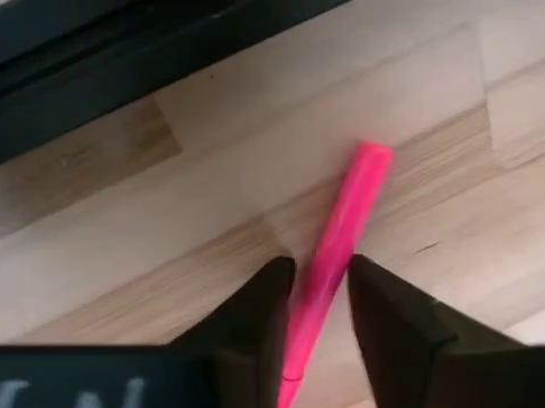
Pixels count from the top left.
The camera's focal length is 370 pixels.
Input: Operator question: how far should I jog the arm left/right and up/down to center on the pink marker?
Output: Shift it 0.1 centimeters to the right and 1.4 centimeters up.
